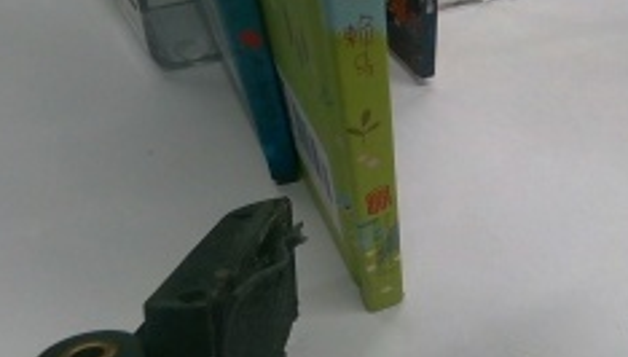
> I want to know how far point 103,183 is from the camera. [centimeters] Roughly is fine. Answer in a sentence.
The z-distance from the camera to point 103,183 is 19 cm.
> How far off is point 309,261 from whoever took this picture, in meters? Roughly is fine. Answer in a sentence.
Point 309,261 appears at a camera distance of 0.16 m.
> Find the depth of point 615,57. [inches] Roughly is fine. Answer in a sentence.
From the viewpoint of this photo, point 615,57 is 10 in away.
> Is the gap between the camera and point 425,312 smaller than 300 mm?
Yep.
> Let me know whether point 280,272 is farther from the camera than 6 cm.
Yep.
